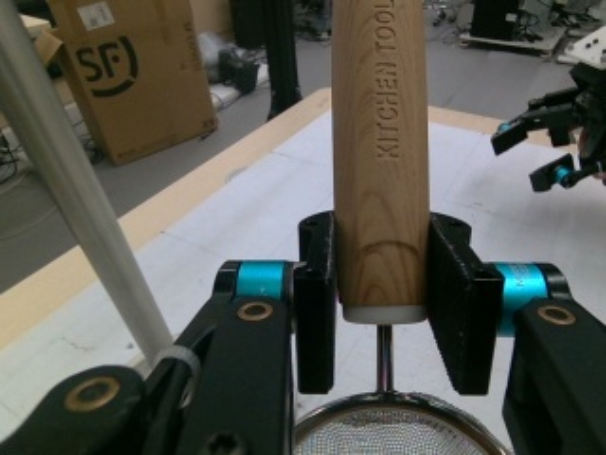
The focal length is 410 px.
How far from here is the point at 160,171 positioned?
73.00 inches

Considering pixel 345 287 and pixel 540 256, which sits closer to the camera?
pixel 345 287

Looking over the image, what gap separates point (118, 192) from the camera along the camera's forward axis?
1.74m

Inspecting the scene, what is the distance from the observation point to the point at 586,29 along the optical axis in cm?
325.4

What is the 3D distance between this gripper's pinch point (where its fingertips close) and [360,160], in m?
0.03

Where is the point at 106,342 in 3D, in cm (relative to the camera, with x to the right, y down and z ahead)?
(-16.3, 9.6, 36.0)

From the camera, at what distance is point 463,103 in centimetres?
225.5

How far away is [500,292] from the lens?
0.228 ft

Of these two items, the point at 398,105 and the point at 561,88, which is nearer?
the point at 398,105

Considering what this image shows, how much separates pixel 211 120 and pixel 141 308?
1974 millimetres

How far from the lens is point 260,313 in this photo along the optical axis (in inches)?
2.77

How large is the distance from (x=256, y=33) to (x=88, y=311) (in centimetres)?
304.1

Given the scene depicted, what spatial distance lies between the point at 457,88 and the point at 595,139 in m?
2.33

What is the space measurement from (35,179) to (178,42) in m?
0.84

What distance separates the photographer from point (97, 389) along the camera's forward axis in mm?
56

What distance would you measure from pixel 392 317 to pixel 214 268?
346 mm

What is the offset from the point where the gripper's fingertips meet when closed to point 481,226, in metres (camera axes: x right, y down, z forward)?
(0.178, -0.009, 0.326)

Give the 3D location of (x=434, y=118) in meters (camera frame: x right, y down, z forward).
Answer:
(0.223, -0.184, 0.677)

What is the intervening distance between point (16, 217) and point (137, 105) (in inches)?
24.96

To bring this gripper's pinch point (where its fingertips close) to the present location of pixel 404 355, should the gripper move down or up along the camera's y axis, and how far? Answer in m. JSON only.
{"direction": "down", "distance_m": 0.096}

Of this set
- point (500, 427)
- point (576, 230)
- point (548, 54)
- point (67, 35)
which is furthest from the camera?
point (548, 54)

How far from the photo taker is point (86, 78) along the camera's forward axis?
64.96 inches

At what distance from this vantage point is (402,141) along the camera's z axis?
0.297 feet

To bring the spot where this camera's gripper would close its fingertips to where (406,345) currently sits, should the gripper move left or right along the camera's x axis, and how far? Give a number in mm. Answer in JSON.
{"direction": "right", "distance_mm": 65}

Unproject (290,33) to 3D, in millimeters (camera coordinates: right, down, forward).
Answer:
(-43, -724, 1539)

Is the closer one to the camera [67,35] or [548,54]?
[67,35]

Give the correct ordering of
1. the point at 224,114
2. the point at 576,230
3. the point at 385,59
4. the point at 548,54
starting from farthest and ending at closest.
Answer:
the point at 548,54 > the point at 224,114 > the point at 576,230 > the point at 385,59
